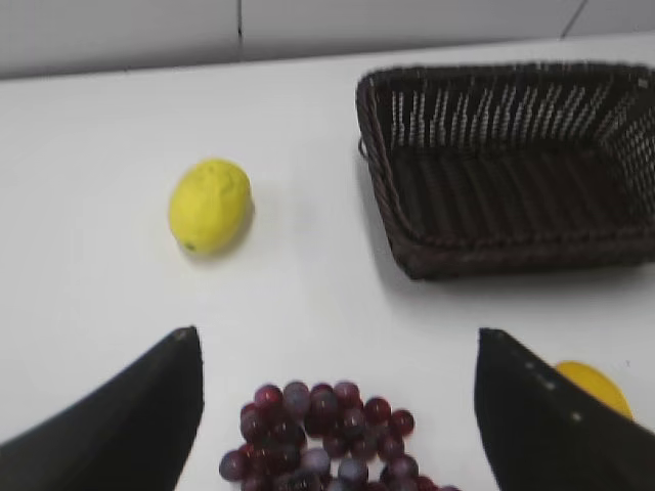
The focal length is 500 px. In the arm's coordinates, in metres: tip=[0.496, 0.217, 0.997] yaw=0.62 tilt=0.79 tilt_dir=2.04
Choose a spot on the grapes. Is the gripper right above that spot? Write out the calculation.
Grapes: pixel (328, 441)
Where the gripper would land: (284, 418)
Error right in the image: about 0.026 m
Error up in the image: about -0.011 m
Image right, in the arm's axes = (cos(yaw), sin(yaw)) = (cos(0.62), sin(0.62)) = (0.814, 0.581)
Image up, in the arm's axes = (-sin(yaw), cos(yaw)) = (-0.581, 0.814)
Move = error right * image right + error up * image up = 0.026 * (0.814, 0.581) + (-0.011) * (-0.581, 0.814) = (0.028, 0.006) m
New position = tip + move = (0.496, 0.217) + (0.028, 0.006) = (0.524, 0.223) m
Distance to move = sqrt(0.028^2 + 0.006^2) = 0.029 m
Lined up (within 0.02 m)? 0.029 >= 0.02, so no
